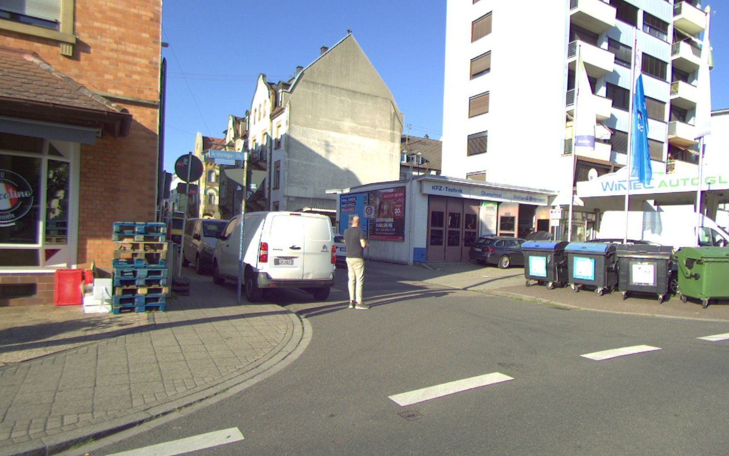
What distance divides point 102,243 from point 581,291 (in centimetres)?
1195

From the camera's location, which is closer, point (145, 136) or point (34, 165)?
point (34, 165)

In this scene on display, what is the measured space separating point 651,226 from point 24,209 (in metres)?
17.9

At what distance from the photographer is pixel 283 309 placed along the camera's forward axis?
27.8 ft

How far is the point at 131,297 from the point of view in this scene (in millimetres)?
7576

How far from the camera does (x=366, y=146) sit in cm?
4232

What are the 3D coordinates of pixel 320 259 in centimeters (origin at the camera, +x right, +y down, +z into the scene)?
(-97, 67, 968)

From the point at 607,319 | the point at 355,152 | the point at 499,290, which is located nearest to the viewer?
the point at 607,319

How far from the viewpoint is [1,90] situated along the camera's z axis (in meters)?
6.31

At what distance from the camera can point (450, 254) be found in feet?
73.4

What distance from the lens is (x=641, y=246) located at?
1143cm

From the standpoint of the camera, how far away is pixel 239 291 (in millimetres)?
10502

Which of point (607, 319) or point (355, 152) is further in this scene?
point (355, 152)

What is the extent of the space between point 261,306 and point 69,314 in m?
3.05

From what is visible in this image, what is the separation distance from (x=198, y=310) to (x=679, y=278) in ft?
38.7

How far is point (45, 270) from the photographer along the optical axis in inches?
304

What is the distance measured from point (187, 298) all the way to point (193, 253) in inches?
276

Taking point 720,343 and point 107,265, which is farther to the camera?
point 107,265

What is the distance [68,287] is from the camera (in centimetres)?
772

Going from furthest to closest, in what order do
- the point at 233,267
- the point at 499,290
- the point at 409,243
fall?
the point at 409,243
the point at 499,290
the point at 233,267

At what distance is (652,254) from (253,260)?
996cm

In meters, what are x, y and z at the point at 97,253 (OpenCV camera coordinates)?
(-4.97, 0.46, 8.19)

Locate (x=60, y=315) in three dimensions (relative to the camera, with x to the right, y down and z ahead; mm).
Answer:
(-4583, 1276, 6629)
